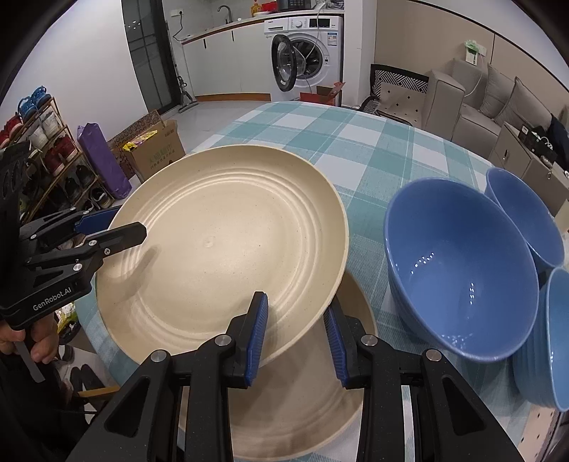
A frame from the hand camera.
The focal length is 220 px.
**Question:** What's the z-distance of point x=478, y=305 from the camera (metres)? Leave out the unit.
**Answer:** 0.153

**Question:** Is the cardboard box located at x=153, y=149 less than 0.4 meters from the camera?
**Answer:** nope

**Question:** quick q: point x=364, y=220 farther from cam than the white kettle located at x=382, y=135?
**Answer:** no white kettle visible

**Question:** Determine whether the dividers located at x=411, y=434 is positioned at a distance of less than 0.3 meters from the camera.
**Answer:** not in view

